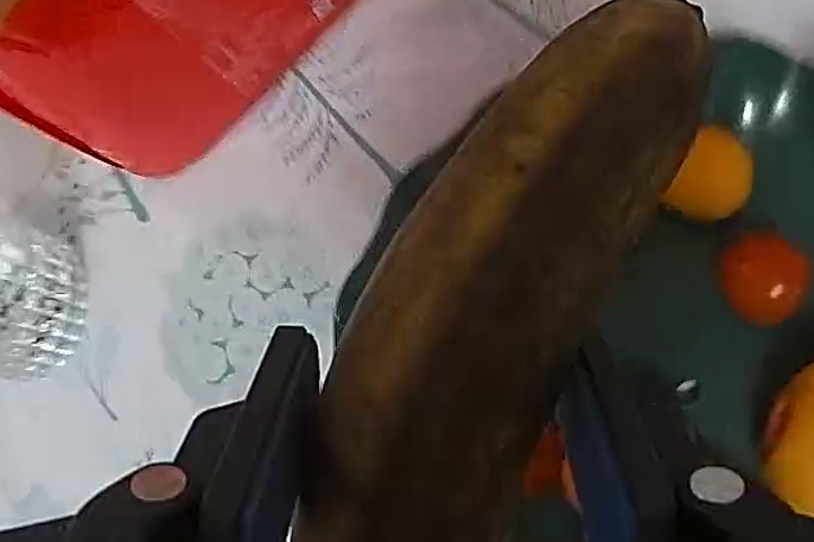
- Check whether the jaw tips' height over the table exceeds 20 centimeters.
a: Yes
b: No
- b: No
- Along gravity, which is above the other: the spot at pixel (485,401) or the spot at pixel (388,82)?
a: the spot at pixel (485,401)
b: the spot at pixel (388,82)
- a: the spot at pixel (485,401)
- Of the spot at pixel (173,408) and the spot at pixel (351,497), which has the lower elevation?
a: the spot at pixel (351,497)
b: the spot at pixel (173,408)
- b: the spot at pixel (173,408)
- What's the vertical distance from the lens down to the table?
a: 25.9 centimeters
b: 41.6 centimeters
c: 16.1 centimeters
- a: 25.9 centimeters
